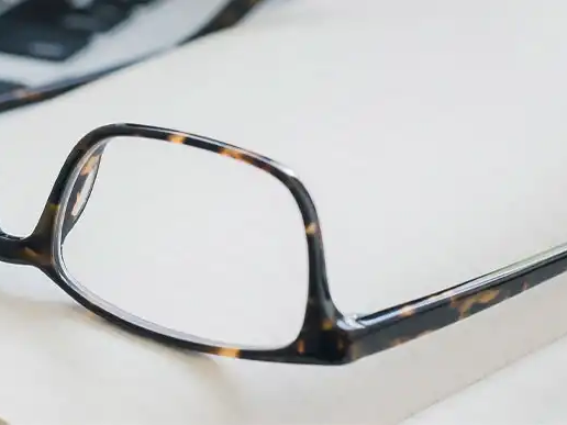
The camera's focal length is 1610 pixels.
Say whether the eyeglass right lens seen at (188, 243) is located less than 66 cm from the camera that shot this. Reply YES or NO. YES
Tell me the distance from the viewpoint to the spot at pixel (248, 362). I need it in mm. 260 mm
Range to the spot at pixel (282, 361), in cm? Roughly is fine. 25 cm
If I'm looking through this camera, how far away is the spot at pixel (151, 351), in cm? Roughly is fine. 26 cm
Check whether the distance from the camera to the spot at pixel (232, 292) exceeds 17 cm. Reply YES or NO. YES
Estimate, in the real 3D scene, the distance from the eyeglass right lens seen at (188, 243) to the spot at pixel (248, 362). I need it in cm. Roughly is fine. 3 cm
